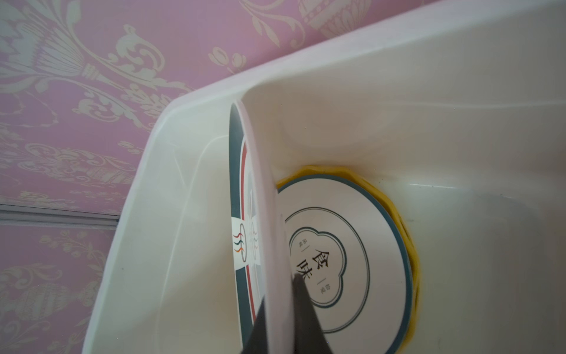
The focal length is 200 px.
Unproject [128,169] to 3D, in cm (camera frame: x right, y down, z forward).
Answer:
(-34.7, -0.9, 44.4)

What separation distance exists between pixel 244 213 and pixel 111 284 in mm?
129

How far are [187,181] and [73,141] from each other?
295 millimetres

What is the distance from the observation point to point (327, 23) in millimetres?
231

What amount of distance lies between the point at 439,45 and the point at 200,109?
159mm

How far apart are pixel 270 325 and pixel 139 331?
194 millimetres

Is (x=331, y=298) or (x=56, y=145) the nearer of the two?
(x=331, y=298)

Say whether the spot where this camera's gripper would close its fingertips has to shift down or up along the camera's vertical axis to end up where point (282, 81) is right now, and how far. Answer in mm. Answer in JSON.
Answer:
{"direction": "up", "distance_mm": 101}

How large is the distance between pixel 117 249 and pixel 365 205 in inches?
9.06

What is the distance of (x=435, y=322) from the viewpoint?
0.581 feet

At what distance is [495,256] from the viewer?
167 millimetres

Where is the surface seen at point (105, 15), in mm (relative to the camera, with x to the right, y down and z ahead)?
(-175, -145, 195)

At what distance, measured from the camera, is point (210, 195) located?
237 millimetres

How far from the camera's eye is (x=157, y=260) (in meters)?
0.198

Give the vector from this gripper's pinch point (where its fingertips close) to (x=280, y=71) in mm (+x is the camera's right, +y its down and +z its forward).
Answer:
(-2, -105, 17)

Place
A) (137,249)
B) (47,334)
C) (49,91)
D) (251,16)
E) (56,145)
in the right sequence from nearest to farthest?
(137,249)
(251,16)
(49,91)
(56,145)
(47,334)

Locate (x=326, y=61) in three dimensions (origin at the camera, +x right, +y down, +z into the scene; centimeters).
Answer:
(2.1, -5.1, 9.6)

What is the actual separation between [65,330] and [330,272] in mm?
806

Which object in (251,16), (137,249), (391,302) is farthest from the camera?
(251,16)

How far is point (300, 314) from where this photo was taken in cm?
7.0

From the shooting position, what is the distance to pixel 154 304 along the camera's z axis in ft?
0.636

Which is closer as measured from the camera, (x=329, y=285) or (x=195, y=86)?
(x=329, y=285)

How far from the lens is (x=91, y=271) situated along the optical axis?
63.0 centimetres

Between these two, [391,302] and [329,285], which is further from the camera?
[329,285]

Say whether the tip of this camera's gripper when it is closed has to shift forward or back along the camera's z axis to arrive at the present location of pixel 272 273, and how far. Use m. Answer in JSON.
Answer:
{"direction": "back", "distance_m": 0.020}

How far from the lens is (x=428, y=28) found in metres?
0.072

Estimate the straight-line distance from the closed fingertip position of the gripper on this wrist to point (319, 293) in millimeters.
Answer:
135
